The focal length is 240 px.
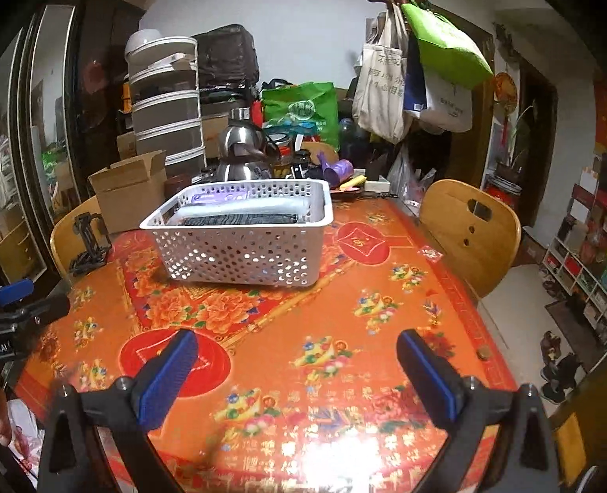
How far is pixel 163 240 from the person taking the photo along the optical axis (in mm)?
323

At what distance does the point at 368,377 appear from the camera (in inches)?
9.66

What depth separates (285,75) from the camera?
3.890 feet

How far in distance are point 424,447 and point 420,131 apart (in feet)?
3.448

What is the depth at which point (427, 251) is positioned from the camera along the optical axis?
47.0 cm

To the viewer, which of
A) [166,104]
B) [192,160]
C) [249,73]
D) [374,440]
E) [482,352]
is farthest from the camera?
[249,73]

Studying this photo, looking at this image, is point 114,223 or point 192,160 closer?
point 114,223

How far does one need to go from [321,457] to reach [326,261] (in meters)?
0.326

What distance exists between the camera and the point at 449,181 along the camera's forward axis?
26.38 inches

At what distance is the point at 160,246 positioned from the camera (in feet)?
1.094

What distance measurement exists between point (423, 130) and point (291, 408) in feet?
3.494

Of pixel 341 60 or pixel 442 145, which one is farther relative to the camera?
pixel 341 60

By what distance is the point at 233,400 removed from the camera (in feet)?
0.723

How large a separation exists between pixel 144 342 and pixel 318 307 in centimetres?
26.7

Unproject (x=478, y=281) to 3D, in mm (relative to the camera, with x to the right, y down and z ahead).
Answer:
(538, 97, 595)

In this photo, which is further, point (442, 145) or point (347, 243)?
point (442, 145)

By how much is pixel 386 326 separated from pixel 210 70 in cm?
122.0

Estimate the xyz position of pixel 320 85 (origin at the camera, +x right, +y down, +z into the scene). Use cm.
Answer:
(8.8, -79.6, 99.3)

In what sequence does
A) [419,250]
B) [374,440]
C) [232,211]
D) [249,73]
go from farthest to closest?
[249,73]
[419,250]
[232,211]
[374,440]

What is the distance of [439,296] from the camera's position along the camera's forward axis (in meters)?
0.356

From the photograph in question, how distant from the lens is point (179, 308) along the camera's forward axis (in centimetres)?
33.8

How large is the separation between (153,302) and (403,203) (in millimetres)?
702

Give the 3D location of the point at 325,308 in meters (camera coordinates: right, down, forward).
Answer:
(0.033, 0.091, 0.343)
